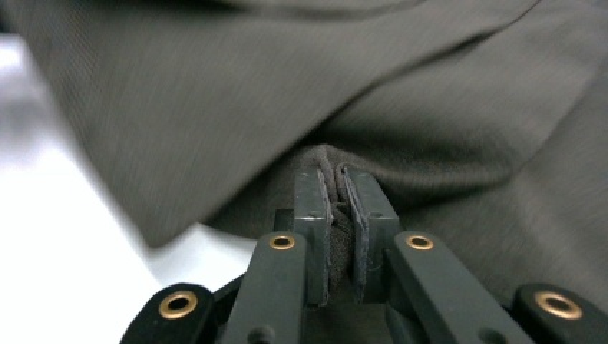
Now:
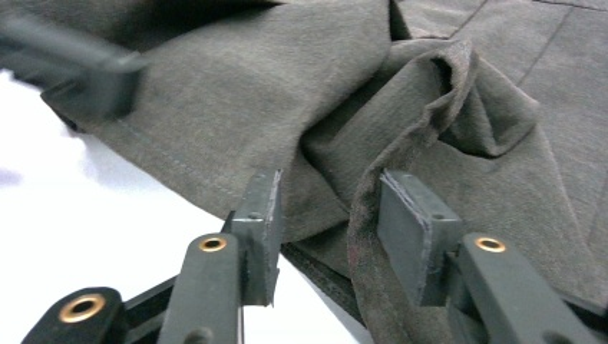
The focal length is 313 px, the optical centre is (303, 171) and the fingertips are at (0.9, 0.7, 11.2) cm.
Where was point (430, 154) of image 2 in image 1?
[486, 164]
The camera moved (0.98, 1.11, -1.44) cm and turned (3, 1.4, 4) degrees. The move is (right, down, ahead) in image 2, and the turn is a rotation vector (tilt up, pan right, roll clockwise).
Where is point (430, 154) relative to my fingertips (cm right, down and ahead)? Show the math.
Same point in image 1: (486, 164)
Lens distortion: small
Corrected for the turn = (486, 164) rotated by (-3, -1.4, -4) degrees = (475, 168)
Parallax in x = 475 - 430 = 45 px
Pixels from centre = 475 - 303 = 172 px
Depth = (focal length · move right - pixels from centre · move ahead) / parallax = (313 · 0.98 - 172 · (-1.44)) / 45 = (306.74 - (-247.68)) / 45 = 554.42 / 45 = 12.3 cm
Right of the camera = (x - centre x) · depth / focal length = (430 - 303) · 12.3 / 313 = 5.0 cm
Down from the camera = (y - centre y) · depth / focal length = (154 - 171) · 12.3 / 313 = -0.7 cm
From the fingertips = (right, down, depth) - fingertips = (5.0, -0.7, 12.3) - (0.9, 0.7, 11.2) = (4.1, -1.4, 1.1) cm
Is that point where the fingertips would close? maybe
